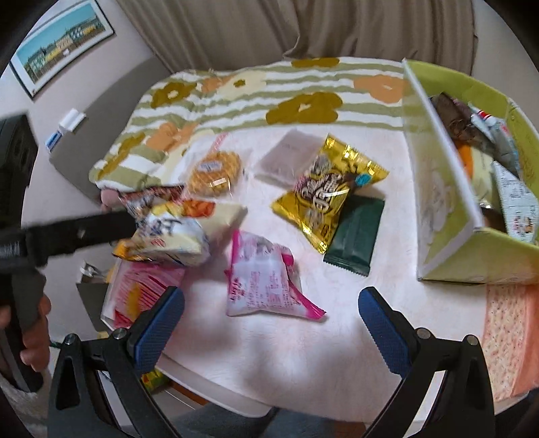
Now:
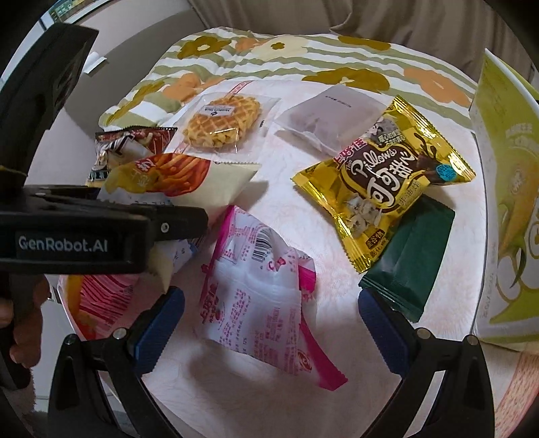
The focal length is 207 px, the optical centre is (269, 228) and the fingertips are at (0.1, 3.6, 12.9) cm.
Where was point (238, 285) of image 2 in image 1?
[251, 269]
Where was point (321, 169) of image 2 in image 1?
[286, 198]
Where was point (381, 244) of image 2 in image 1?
[329, 233]
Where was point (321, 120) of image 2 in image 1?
[282, 163]
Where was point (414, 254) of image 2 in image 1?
[354, 234]
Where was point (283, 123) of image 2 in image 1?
[258, 169]
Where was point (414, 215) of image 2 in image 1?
[351, 210]
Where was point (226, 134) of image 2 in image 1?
[221, 185]
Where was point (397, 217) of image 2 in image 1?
[334, 215]
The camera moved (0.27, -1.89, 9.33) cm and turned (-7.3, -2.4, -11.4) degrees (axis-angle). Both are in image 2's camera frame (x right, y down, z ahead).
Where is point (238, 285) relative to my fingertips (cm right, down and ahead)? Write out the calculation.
In image 1: (251, 269)
Lens distortion: small
With the camera's turn undone = (251, 269) rotated by (7.3, 2.4, 11.4) degrees = (255, 239)
Disparity in y = 239 - 285 = -46 px
Pixels from centre = 239 - 228 = 11 px
Depth = (focal length * move down - pixels from centre * move ahead) / disparity = (207 * (-1.89) - 11 * 9.33) / (-46) = (-391.23 - 102.63) / (-46) = -493.86 / (-46) = 10.7 cm
Right of the camera = (x - centre x) * depth / focal length = (238 - 269) * 10.7 / 207 = -1.6 cm
Down from the camera = (y - centre y) * depth / focal length = (285 - 228) * 10.7 / 207 = 2.9 cm
Offset = (right, down, depth) - fingertips = (-1.6, 2.9, 10.7) - (0.1, 3.6, 12.9) = (-1.7, -0.7, -2.2) cm
Would the fingertips close on that exact spot? maybe
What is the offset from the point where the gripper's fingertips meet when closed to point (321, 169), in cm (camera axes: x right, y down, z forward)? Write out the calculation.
In image 1: (286, 198)
Lens distortion: too large to triangulate
Estimated depth ~ 13.9 cm
Right of the camera ~ 3.7 cm
Down from the camera ~ -4.2 cm
Offset = (right, down, depth) - fingertips = (3.7, -4.2, 13.9) - (0.1, 3.6, 12.9) = (3.6, -7.8, 1.0) cm
Would the fingertips close on that exact spot? no
